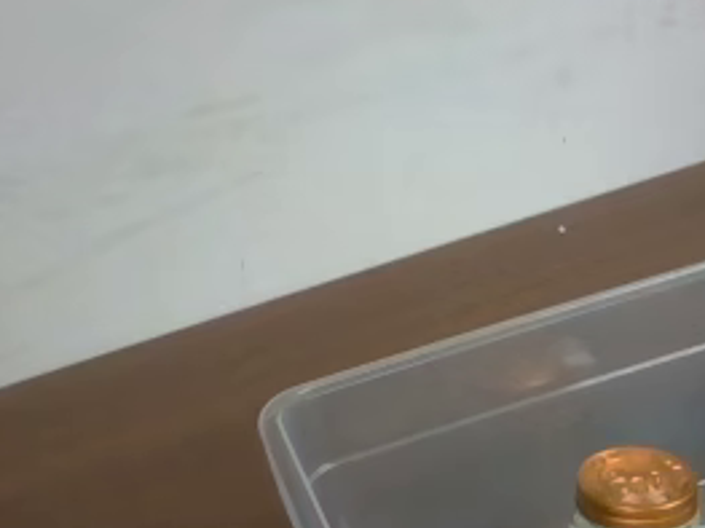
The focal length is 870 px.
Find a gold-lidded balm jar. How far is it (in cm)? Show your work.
Location: (633, 502)
Endpoints: (577, 506), (698, 506)
Size in pixels = 698 − 577 = 121 px
True size ≈ 3.8 cm
Depth = focal length × true size / size in pixels = 870 × 3.8 / 121 = 27.3 cm
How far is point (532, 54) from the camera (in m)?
0.623
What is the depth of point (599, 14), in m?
0.624
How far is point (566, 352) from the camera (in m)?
0.307
